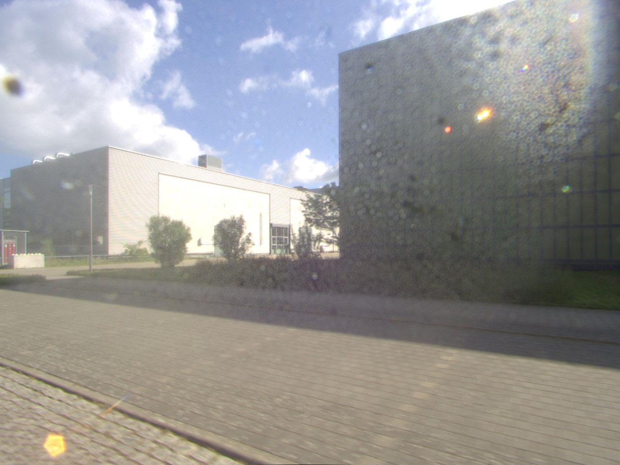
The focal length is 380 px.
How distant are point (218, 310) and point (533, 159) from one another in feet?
42.5

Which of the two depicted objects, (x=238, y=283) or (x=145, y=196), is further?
(x=145, y=196)

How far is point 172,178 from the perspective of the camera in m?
34.3

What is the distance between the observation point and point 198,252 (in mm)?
36789

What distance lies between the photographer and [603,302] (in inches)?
321

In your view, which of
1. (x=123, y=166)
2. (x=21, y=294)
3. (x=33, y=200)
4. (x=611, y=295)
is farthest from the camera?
(x=33, y=200)

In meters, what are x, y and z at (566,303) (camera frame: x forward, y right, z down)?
(8.08, 5.37, 1.43)

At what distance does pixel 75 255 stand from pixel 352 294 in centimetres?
2409

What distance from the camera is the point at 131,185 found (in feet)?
101

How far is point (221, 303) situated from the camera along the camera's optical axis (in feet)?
29.7

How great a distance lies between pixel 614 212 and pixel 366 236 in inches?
333

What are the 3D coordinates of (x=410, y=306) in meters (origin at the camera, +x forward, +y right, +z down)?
(8.36, 2.19, 1.56)

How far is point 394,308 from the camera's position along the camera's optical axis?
8.12 metres

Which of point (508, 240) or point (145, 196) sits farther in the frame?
point (145, 196)

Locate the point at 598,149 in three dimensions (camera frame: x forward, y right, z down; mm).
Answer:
(13644, 10111, -2790)

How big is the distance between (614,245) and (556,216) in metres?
1.97

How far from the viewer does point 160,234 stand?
19404 millimetres

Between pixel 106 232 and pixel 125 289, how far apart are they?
2011cm

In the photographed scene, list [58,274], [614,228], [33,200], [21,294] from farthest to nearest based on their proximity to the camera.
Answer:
[33,200], [58,274], [614,228], [21,294]

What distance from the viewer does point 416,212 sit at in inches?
662

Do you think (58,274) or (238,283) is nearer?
(238,283)

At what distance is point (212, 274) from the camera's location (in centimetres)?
1445

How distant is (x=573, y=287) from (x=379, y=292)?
4361 mm
